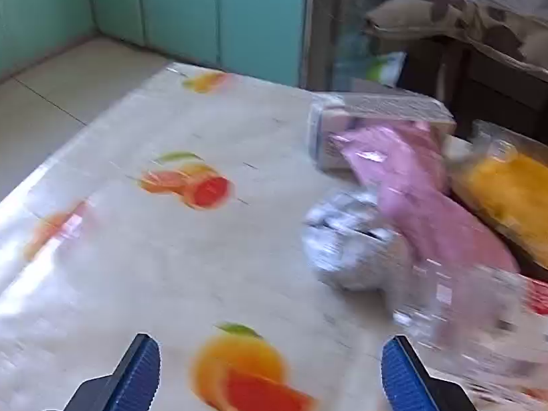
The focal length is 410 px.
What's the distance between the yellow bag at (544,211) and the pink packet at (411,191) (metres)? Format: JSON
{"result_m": 0.093}
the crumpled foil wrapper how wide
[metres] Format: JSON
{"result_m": 0.051}
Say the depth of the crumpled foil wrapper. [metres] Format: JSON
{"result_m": 0.225}
